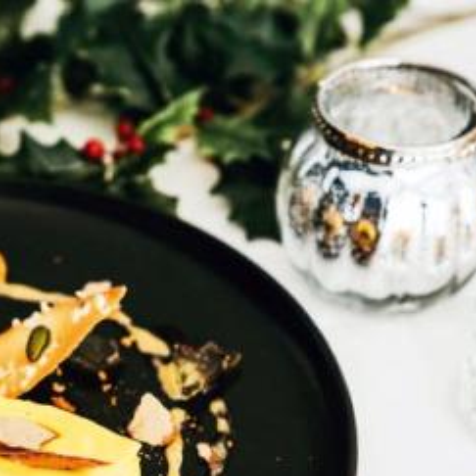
Estimate the physical length of the red berry cluster @ (122, 145) from the picture. Give it in cm.
=> It's about 2.4 cm long.
For the red berry cluster @ (122, 145) and the silver mercury glass votive, whose distance to the camera is larger?
=> The red berry cluster is the farther one.
I need the actual distance from the red berry cluster @ (122, 145) to the silver mercury glass votive @ (390, 185), not the on-screen one. Give it in cm.
=> Straight line: 14.4 cm.
